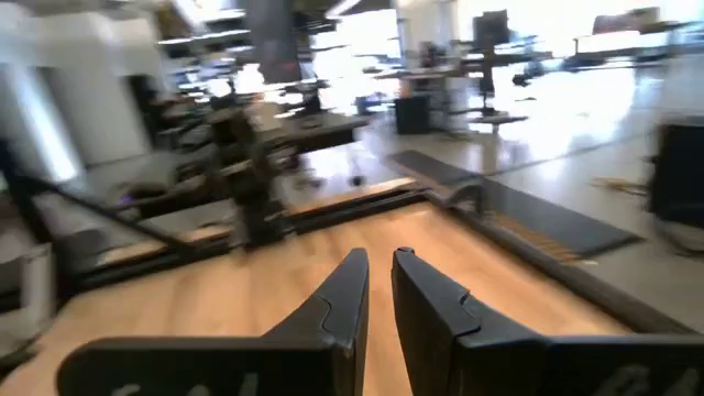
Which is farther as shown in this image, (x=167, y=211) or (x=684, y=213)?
(x=684, y=213)

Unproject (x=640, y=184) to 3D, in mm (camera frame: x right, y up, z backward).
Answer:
(2089, 114, -2530)

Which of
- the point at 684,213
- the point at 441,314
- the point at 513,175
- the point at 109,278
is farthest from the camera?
the point at 513,175

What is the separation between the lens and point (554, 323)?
40.6 cm

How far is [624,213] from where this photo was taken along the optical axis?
2.194 meters

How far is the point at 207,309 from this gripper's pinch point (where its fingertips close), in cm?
50.7

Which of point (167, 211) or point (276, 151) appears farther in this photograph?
point (167, 211)

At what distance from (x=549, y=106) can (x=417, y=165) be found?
228.6 centimetres

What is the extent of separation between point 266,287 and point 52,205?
1.303ft

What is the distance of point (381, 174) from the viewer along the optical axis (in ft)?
11.877

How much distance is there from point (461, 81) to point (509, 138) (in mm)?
1007

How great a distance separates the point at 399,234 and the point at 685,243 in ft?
6.390

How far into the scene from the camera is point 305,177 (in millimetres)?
3746

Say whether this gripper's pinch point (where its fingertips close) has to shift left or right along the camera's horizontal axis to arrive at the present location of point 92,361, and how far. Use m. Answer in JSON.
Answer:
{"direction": "left", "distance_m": 0.036}

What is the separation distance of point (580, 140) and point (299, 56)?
12.350 ft

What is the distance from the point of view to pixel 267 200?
0.717 metres

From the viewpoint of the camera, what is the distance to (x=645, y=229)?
6.521 ft

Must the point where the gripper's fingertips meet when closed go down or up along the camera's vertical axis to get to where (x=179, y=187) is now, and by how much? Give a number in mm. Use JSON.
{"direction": "up", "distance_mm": 53}

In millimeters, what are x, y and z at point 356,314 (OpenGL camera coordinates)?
(1, -21, -67)

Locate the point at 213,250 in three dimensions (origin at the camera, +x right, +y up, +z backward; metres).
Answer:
(-0.267, -0.099, -0.703)

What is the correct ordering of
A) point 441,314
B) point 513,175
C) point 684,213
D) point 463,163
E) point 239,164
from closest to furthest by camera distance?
point 441,314, point 239,164, point 684,213, point 513,175, point 463,163

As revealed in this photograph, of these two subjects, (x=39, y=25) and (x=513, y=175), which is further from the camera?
(x=39, y=25)

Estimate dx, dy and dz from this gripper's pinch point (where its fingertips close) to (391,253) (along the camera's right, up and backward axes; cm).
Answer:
(6.1, -7.3, -50.2)

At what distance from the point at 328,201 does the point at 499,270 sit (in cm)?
44.4

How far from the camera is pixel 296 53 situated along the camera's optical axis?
932 millimetres

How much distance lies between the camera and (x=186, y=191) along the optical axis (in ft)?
3.185

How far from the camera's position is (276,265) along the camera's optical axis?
631 millimetres
